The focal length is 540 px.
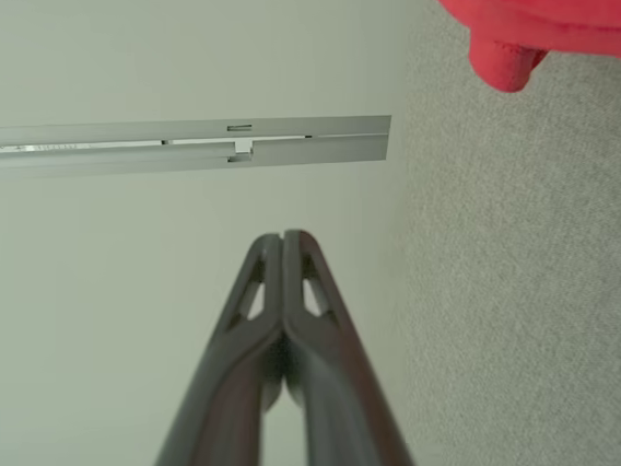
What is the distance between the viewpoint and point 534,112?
0.750ft

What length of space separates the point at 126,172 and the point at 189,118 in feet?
0.435

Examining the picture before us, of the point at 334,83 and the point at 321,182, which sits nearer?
the point at 334,83

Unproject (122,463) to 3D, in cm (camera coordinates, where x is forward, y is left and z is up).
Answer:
(118.4, 41.2, -50.7)

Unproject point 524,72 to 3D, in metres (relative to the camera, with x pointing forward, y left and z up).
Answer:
(0.160, -0.062, 0.047)

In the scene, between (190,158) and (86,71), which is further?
(190,158)

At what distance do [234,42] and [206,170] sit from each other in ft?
0.652

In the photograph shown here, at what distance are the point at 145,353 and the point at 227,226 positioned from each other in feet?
1.067

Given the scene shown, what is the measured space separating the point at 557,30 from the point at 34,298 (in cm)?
95.2

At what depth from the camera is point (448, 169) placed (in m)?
0.317

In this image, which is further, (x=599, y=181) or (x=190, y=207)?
(x=190, y=207)

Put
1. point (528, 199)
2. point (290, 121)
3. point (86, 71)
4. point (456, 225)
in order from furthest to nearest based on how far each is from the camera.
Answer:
point (290, 121), point (86, 71), point (456, 225), point (528, 199)

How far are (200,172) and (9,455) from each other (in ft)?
2.684

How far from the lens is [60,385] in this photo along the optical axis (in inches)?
40.46

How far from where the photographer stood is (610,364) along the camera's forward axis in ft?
0.640

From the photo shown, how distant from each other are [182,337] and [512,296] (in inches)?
32.43

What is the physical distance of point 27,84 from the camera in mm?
699

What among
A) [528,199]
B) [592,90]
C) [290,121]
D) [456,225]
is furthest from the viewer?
[290,121]

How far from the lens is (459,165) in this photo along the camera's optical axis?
301mm

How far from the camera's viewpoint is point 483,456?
0.959ft

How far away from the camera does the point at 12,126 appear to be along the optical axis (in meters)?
0.728

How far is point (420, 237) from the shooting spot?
37.5 centimetres

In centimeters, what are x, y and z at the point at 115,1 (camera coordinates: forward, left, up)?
(65.1, 24.6, 29.3)
